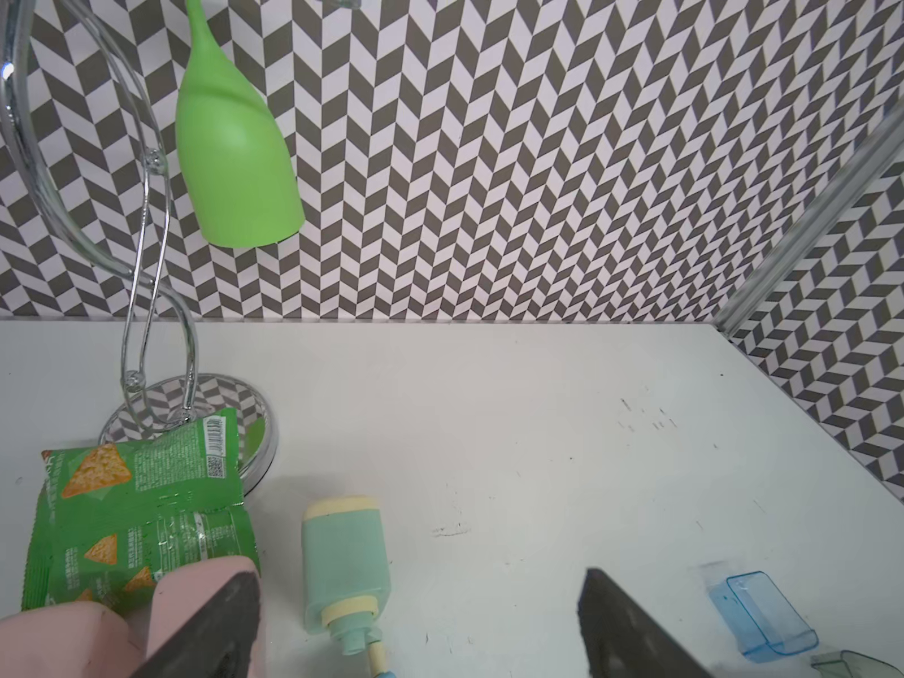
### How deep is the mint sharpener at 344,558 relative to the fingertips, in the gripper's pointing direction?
Around 10.1 centimetres.

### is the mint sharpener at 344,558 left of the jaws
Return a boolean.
True

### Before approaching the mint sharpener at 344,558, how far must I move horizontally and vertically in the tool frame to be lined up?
Left: 3.6 centimetres, down: 12.5 centimetres.

